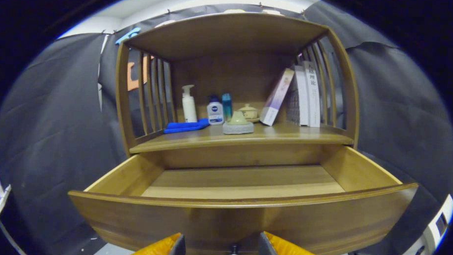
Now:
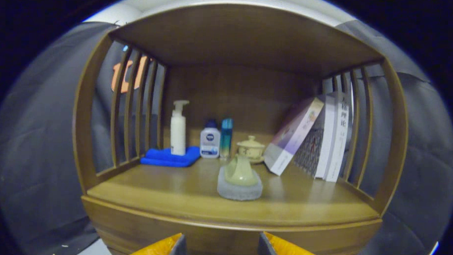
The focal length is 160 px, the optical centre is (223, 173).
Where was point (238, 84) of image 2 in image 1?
[229, 67]
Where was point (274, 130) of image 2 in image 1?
[265, 97]
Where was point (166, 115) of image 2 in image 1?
[177, 98]
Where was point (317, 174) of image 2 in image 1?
[302, 122]
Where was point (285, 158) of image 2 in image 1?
[272, 112]
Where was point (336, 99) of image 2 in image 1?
[303, 66]
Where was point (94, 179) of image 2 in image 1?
[134, 142]
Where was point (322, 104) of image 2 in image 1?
[293, 71]
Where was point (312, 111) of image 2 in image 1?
[286, 78]
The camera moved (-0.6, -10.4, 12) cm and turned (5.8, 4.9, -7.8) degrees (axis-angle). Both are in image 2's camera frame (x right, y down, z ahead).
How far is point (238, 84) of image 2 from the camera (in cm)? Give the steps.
Match in image 1: (229, 67)
Lens distortion: too large to triangulate
Depth by eye ~ 41.7 cm
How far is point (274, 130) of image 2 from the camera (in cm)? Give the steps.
Match in image 1: (265, 97)
Lens distortion: too large to triangulate
Depth by eye ~ 46.5 cm
